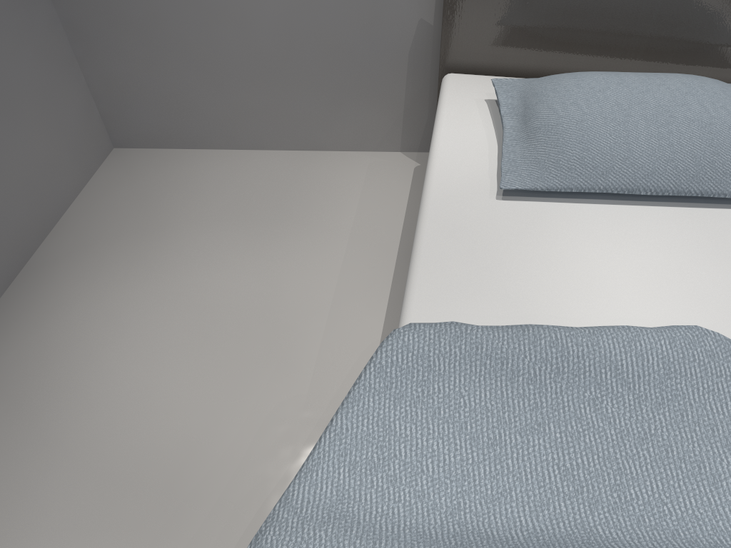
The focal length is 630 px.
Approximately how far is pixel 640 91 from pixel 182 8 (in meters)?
1.37

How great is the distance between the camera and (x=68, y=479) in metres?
1.58

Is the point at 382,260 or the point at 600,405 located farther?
the point at 382,260

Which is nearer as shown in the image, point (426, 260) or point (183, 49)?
point (426, 260)

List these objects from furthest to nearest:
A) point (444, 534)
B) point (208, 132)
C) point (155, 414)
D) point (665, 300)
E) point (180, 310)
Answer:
point (208, 132) → point (180, 310) → point (155, 414) → point (665, 300) → point (444, 534)

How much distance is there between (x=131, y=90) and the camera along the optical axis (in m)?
2.23

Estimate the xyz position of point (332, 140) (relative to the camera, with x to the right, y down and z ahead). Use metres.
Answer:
(-0.12, -0.49, 2.34)

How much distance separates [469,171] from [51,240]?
1.42m

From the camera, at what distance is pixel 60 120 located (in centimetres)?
211

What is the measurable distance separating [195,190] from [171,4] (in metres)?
0.61

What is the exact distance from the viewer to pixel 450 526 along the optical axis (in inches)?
40.2

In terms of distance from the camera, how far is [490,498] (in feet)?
3.49

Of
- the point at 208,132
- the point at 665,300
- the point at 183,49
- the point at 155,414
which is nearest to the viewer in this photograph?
the point at 665,300

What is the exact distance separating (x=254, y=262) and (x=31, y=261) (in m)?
0.73

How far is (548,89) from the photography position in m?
1.63

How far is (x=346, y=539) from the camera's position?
99 cm

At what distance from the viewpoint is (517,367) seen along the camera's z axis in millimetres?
1182

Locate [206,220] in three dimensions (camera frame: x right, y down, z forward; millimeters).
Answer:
(-543, -184, 2163)

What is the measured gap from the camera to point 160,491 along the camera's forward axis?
1556 mm

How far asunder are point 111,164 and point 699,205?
197 centimetres

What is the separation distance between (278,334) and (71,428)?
0.60 m

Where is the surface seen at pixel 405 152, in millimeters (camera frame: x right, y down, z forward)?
(148, -454, 2360)

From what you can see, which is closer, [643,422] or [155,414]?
[643,422]
